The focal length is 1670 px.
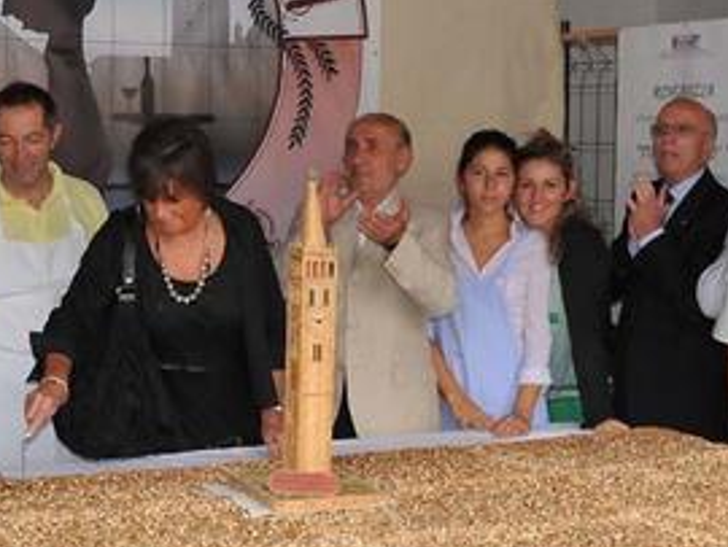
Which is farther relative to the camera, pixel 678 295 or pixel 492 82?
pixel 492 82

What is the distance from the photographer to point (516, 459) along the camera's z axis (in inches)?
105

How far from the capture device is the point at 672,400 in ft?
12.4

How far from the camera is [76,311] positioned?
2974mm

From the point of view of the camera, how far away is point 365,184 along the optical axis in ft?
12.2

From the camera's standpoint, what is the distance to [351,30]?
4.86 metres

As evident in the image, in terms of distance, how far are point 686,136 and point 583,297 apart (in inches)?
20.4

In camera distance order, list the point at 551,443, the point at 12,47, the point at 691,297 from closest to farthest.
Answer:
the point at 551,443, the point at 691,297, the point at 12,47

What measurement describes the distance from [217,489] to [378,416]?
3.89 feet

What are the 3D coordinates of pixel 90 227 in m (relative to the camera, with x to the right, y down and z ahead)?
(-0.59, -0.10, 3.62)

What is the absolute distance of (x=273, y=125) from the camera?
4.78m

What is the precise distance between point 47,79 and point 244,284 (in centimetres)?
179

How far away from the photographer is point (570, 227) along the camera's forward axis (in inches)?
150

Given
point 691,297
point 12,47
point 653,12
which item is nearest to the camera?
point 691,297

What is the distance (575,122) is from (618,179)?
590 mm

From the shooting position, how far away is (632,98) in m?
5.14

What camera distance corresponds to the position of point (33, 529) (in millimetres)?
2139

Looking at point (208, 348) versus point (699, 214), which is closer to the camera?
point (208, 348)

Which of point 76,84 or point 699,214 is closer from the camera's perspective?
point 699,214

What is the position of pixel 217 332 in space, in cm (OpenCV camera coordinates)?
(-26, 11, 298)

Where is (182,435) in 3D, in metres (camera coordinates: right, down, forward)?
(-0.32, 0.29, 2.98)

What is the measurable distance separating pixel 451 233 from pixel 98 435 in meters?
1.06

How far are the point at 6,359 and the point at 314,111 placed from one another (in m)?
1.58
